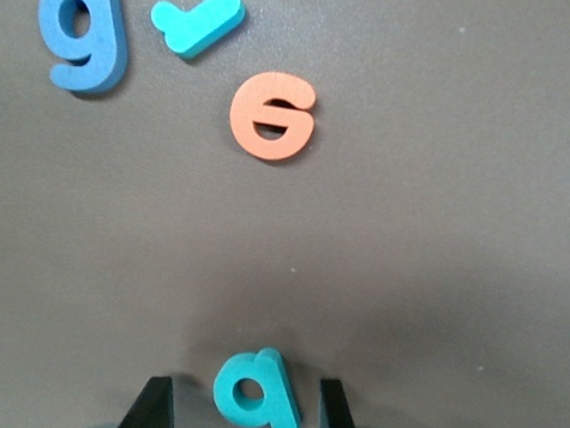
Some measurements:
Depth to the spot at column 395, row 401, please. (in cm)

15.5 centimetres

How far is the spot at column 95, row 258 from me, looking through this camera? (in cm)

15.9 centimetres

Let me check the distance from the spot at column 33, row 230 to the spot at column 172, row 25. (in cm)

8.5 centimetres

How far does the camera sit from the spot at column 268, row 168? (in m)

0.150 metres

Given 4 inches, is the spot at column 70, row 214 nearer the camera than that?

no

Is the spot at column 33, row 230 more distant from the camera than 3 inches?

yes

